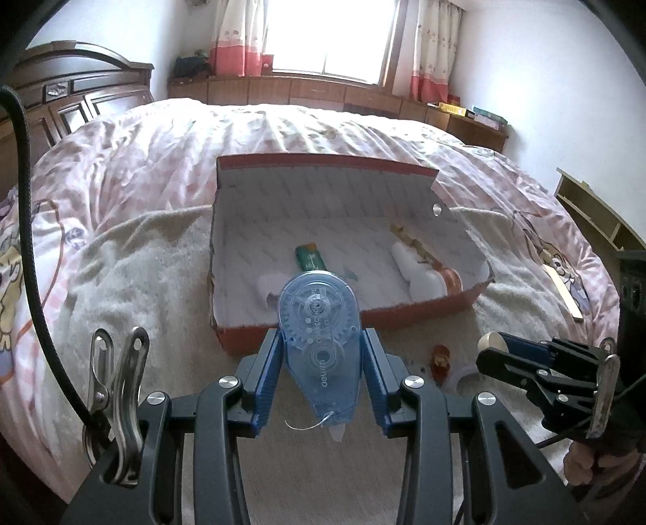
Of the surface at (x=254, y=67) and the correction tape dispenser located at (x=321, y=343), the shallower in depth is the correction tape dispenser located at (x=321, y=343).
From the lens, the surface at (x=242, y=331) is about 6.1 inches away.
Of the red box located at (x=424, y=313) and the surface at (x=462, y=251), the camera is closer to the red box located at (x=424, y=313).
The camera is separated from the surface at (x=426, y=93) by 81.3 inches.
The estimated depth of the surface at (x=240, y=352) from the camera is 7.2 inches.
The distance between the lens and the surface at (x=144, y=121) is 19.7 inches.
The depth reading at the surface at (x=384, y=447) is 6.1 inches.
